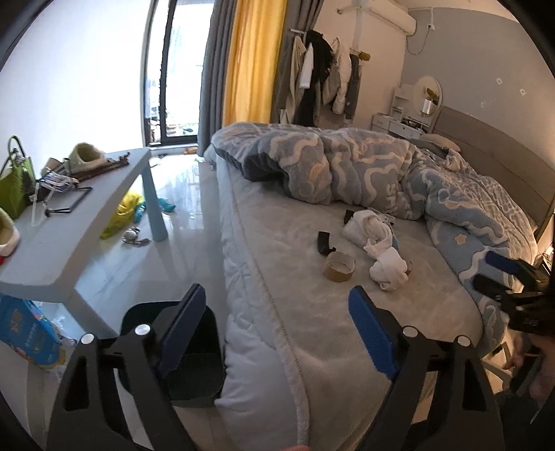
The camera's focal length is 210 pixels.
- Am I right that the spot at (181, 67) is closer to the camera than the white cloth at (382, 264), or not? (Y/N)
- N
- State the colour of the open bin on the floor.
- Black
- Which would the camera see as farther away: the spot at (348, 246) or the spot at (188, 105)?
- the spot at (188, 105)
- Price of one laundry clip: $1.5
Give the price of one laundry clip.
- One laundry clip costs $1.5.
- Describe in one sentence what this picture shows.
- A bedroom seen from a gripper camera, with a bed holding a few small items, a table on the left, a black bin on the floor and clothes hanging at the back.
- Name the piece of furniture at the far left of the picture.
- A table
